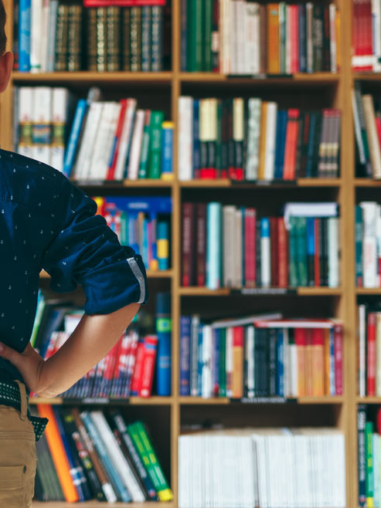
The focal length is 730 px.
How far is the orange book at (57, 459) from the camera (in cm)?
252.7
